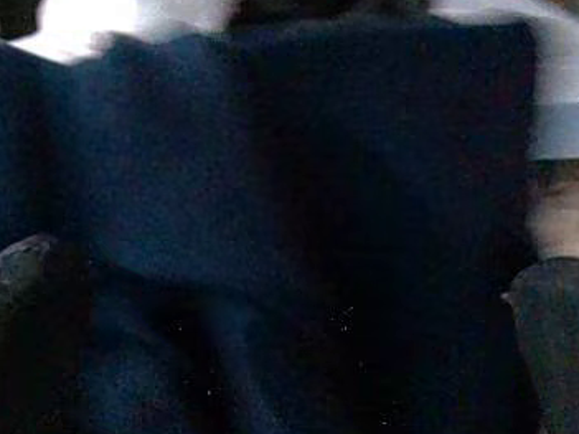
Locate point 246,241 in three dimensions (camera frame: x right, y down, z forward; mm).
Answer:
(-7, 4, 103)

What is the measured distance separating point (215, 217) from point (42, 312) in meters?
0.031

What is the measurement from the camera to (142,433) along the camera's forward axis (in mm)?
108

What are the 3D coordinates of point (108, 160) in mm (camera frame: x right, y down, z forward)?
(-30, -9, 108)

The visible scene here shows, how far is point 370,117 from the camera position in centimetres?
11.6

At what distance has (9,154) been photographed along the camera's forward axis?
107 millimetres

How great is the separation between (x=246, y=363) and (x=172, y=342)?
1.3 centimetres

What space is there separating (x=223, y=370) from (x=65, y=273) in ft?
0.103

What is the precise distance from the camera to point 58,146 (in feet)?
0.361

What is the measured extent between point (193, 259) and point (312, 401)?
31 mm

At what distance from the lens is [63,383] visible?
0.087 metres

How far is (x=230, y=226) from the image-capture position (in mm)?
103

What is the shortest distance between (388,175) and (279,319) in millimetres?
31

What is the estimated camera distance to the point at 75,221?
10.9cm

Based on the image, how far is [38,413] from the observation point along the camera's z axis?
7.7 cm

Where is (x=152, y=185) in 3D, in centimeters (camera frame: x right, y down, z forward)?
(-2.2, -0.5, 10.4)

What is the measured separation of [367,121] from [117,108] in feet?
0.136

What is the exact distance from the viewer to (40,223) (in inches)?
4.27
